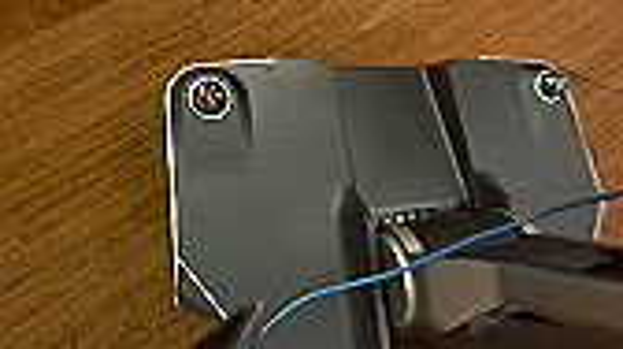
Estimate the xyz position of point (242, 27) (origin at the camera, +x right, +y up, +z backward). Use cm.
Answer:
(-15.1, 32.4, -74.3)

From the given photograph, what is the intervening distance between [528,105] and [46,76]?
86.8 cm

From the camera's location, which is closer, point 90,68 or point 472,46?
point 90,68

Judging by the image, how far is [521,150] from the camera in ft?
1.722

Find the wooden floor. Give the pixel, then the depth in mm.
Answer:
[83, 187], 640 mm

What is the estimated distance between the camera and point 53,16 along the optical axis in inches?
26.14

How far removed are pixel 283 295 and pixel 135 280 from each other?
1.305ft

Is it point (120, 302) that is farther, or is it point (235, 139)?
point (120, 302)

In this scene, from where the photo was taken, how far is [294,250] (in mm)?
402

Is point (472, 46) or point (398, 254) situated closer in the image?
point (398, 254)

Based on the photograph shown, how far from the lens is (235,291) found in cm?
38.4

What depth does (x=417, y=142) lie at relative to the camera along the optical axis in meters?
0.514

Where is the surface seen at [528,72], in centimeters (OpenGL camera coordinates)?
(36.0, 16.9, -55.6)

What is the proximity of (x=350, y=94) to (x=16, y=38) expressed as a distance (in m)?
0.658

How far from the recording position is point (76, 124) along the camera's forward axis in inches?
25.67

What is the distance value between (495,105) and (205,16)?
1.964ft

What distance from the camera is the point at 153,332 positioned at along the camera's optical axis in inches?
24.75

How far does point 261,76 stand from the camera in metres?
0.447
